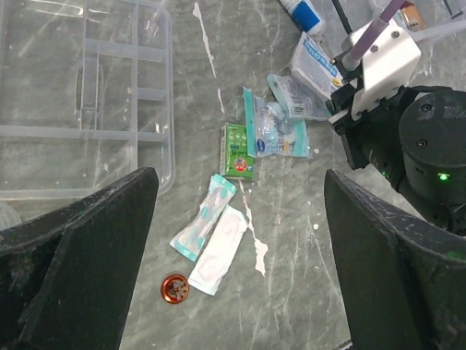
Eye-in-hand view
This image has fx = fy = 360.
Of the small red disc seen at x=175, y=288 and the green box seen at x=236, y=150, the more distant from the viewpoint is the green box.
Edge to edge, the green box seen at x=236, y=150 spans 2.8 centimeters.
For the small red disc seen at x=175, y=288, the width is 2.7 centimeters.
